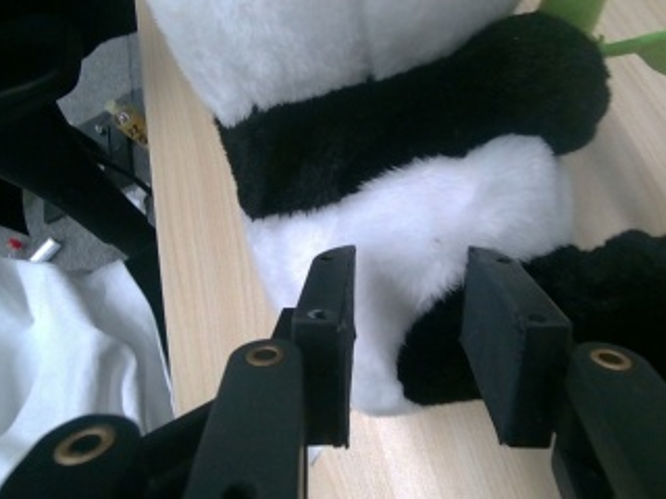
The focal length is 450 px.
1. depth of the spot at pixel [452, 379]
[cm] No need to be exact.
14 centimetres
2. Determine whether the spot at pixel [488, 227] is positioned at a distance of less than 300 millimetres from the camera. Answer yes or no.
yes
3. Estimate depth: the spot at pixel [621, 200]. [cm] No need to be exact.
20 centimetres
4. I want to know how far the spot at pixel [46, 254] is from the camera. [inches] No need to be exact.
50 inches
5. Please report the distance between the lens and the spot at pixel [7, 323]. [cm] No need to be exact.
35 centimetres
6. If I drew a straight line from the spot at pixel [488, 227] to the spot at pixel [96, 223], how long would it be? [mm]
506 millimetres
